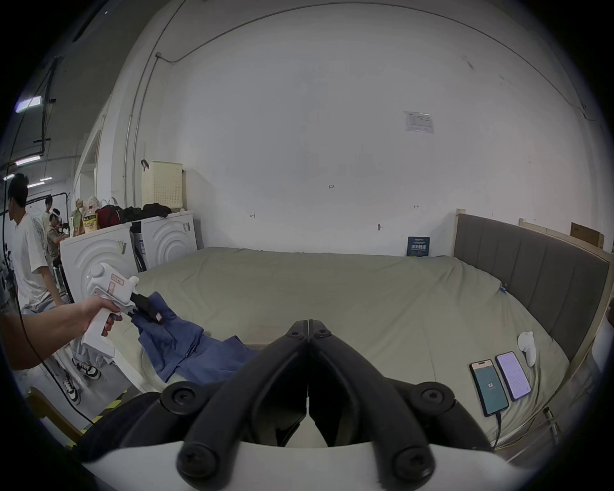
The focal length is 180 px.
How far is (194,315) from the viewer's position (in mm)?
539

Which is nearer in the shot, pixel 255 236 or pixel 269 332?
pixel 269 332

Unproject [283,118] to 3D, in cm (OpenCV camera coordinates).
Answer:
(-18.2, -99.4, 119.1)

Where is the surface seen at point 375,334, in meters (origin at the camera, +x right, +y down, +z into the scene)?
(0.195, 0.251, 0.452)

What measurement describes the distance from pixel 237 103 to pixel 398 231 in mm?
1743

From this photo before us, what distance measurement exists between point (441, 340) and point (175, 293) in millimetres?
1021

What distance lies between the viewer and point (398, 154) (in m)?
1.07

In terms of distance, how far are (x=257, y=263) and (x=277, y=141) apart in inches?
36.78

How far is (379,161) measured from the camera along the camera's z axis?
1.12 meters

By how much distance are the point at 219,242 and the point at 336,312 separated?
1415 millimetres

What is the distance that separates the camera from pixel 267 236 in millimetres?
1455

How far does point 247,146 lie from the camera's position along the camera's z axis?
1315 mm

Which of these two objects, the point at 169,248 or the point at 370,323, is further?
the point at 169,248

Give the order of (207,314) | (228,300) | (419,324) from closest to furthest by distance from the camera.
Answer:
1. (419,324)
2. (207,314)
3. (228,300)

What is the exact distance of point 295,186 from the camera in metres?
1.30

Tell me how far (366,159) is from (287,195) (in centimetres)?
64.1

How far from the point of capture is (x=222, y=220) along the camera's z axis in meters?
1.54

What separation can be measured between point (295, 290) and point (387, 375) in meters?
0.49

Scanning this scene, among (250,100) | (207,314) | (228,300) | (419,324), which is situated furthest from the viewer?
(250,100)

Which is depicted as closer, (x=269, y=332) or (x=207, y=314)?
(x=269, y=332)

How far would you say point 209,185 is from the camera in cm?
149.0

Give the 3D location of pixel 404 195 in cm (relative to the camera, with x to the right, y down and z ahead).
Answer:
(68.4, -35.7, 113.4)

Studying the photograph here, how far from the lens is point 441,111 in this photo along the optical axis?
875 millimetres
